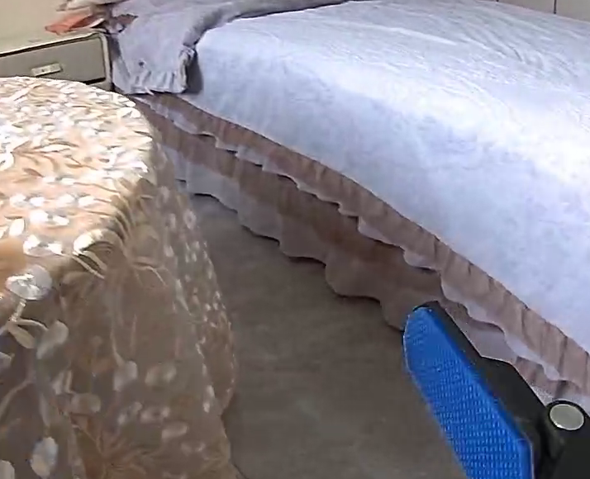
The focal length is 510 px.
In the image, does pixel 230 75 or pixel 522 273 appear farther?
pixel 230 75

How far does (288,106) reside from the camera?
0.99 metres

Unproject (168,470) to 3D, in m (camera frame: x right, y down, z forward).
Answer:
(-0.103, 0.209, 0.412)

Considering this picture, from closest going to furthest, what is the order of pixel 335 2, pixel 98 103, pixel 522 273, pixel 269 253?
pixel 98 103
pixel 522 273
pixel 269 253
pixel 335 2

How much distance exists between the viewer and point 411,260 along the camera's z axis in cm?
83.4

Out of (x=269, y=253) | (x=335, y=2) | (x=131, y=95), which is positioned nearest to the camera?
(x=269, y=253)

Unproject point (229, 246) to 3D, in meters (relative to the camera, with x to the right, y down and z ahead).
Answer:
(-0.160, 0.017, 1.244)

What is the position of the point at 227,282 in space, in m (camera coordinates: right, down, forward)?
(-0.147, 0.096, 1.117)

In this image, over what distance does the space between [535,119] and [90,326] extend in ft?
2.09

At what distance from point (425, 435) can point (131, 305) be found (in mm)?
633

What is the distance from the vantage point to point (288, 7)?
1452mm

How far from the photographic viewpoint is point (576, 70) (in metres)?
0.89

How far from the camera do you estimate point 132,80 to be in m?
1.44

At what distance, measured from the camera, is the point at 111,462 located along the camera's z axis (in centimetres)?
36.5

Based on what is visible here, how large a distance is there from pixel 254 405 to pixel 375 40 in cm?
76.6

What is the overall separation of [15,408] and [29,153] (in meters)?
0.25

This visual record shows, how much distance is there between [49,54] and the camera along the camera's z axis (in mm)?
1465

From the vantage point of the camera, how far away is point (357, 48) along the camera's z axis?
967mm

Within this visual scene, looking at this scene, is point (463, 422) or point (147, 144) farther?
point (147, 144)

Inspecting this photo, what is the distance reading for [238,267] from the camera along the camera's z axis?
1.16 meters

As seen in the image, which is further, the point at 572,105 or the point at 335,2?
the point at 335,2

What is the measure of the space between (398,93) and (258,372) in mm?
536

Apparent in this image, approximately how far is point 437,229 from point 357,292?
0.30 meters
